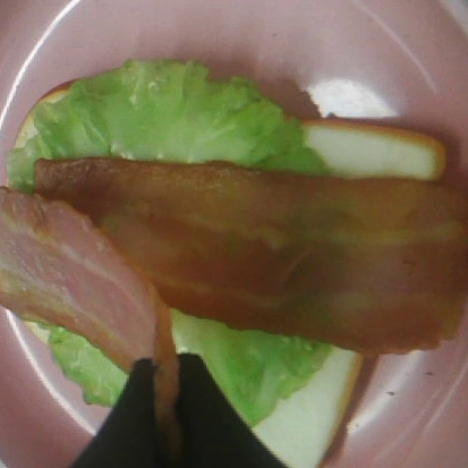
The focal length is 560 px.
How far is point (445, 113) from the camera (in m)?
0.14
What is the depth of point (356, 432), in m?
0.17
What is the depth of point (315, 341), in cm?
15.1
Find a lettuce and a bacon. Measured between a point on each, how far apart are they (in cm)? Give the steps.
Lettuce: at (146, 110), depth ≈ 16.4 cm
Bacon: at (347, 263), depth ≈ 14.1 cm
Difference in the image plane ≈ 6.7 cm
Depth difference = 16.4 - 14.1 = 2.3 cm
Straight-line distance = √(difference in the image plane² + depth difference²) = √(6.7² + 2.3²) = 7.1 cm
